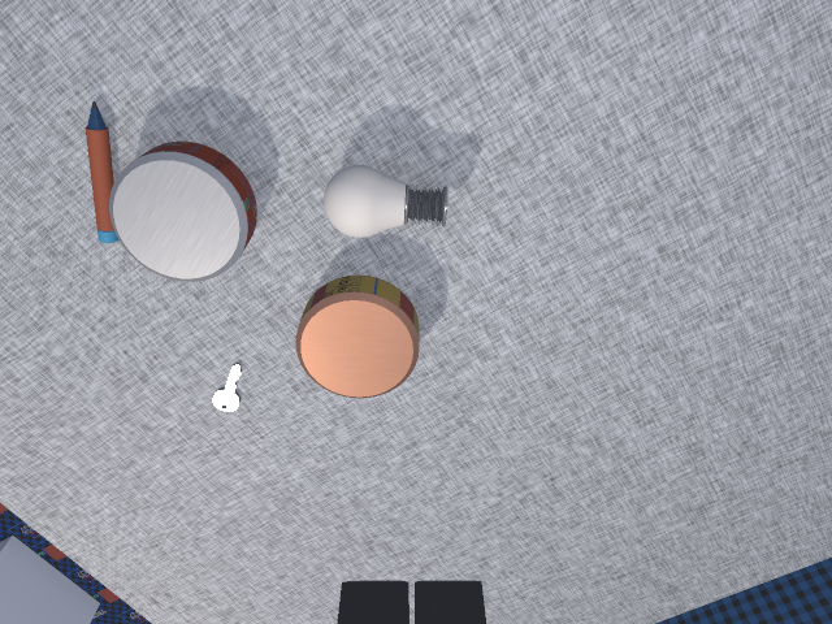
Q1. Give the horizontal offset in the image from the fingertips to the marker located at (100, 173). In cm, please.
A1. left 20 cm

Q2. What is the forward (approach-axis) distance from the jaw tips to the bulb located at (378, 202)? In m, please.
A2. around 0.29 m

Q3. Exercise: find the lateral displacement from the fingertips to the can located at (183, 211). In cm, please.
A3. left 14 cm

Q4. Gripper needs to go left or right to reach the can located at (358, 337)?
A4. left

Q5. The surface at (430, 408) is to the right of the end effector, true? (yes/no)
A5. yes

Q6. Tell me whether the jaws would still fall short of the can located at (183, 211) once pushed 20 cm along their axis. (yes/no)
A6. yes

